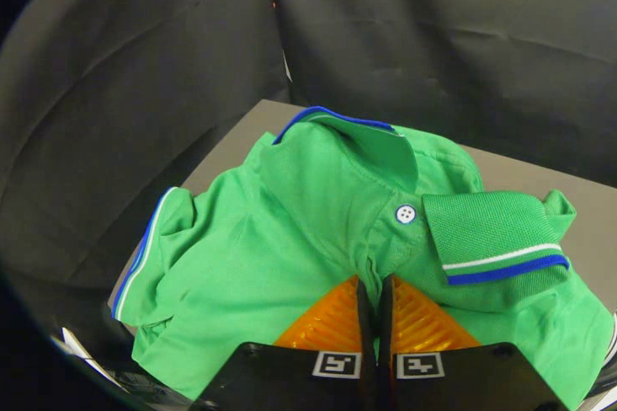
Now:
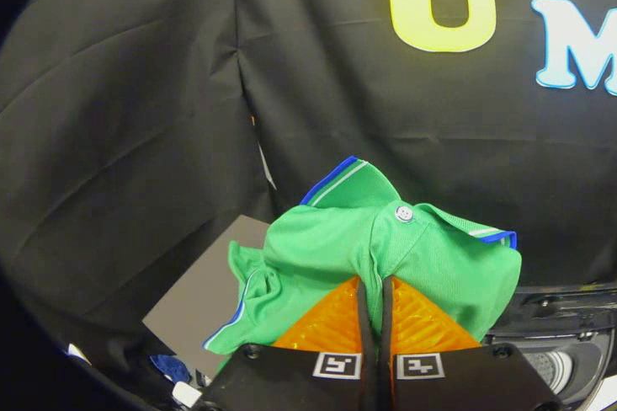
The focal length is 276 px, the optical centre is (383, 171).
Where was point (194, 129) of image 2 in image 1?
[199, 18]
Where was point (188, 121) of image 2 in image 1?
[192, 10]
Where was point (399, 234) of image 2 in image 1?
moved
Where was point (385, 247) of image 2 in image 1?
moved
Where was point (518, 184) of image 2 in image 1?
[585, 109]
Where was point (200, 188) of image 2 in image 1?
[201, 91]
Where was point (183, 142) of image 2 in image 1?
[183, 35]
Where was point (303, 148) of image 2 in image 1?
[335, 41]
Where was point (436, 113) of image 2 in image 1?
[509, 11]
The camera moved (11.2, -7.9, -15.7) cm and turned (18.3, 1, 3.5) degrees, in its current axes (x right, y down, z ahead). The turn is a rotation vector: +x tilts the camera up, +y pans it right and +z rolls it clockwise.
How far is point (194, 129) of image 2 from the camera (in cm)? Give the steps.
In image 1: (199, 18)
Lens distortion: too large to triangulate
Estimated depth ≈ 69.0 cm
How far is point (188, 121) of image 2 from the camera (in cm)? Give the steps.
In image 1: (192, 10)
Lens distortion: too large to triangulate
Estimated depth ≈ 66.8 cm
